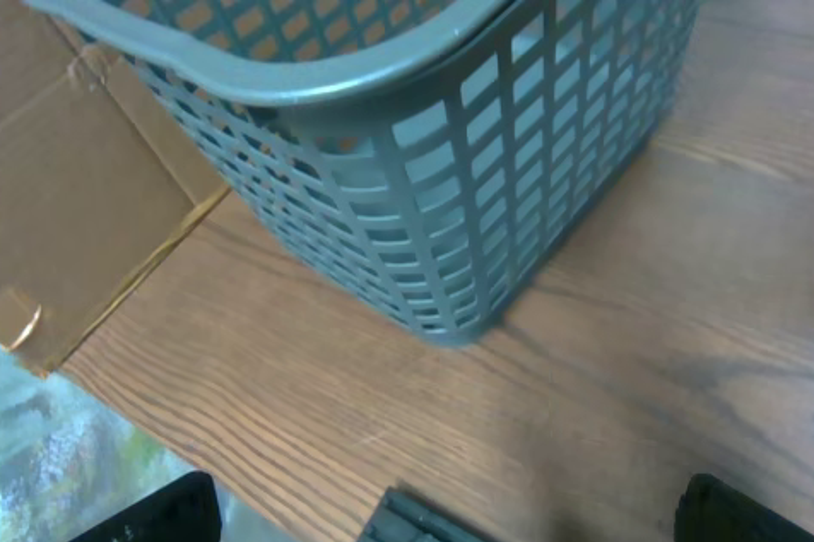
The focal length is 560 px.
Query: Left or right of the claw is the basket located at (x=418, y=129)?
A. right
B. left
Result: B.
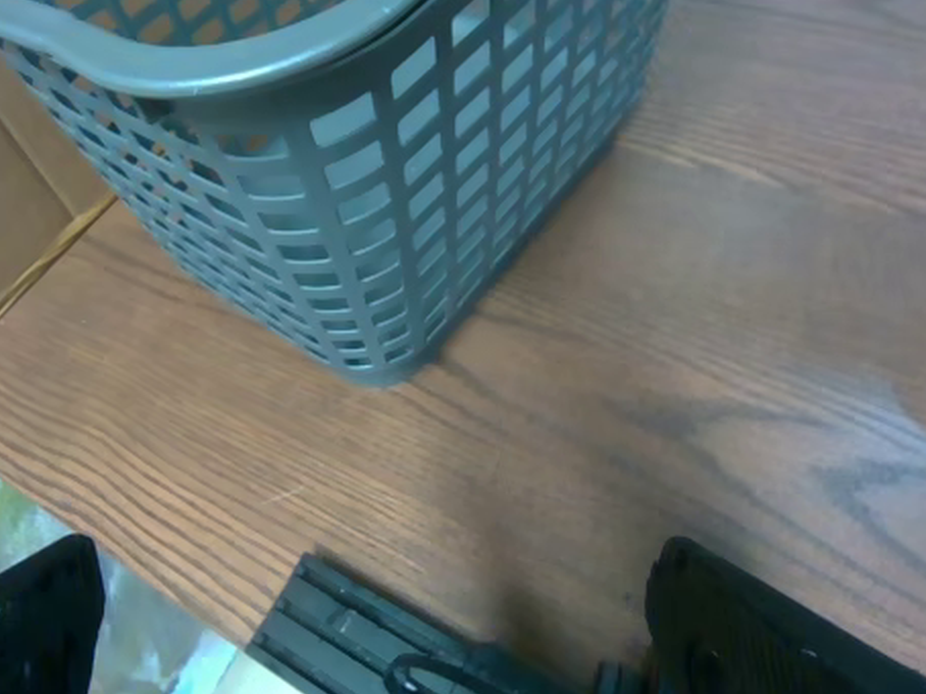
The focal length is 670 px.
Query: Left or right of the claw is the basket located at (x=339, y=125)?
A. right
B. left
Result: B.
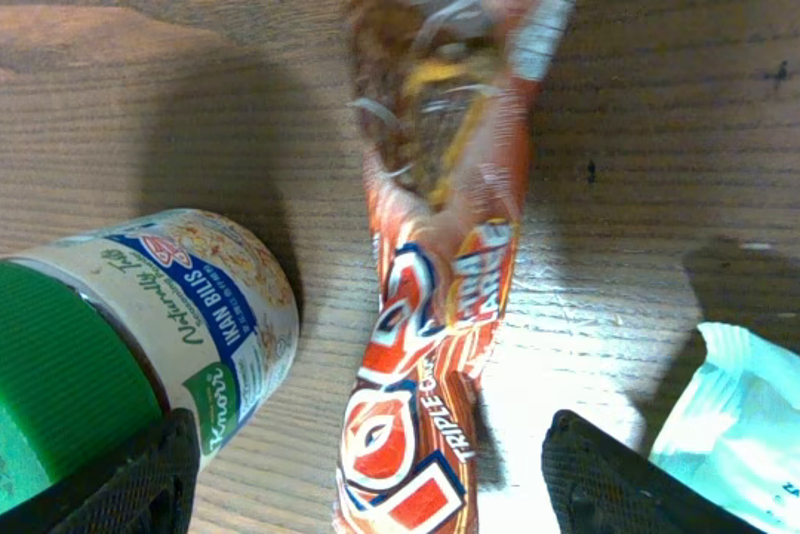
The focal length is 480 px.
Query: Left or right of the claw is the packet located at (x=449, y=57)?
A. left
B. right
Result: B.
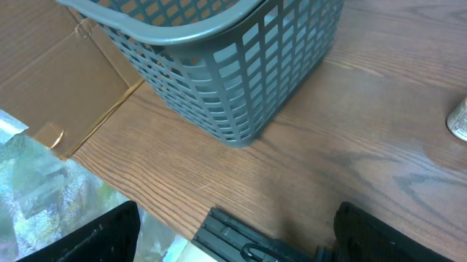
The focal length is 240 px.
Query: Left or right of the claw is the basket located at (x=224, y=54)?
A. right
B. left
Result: B.
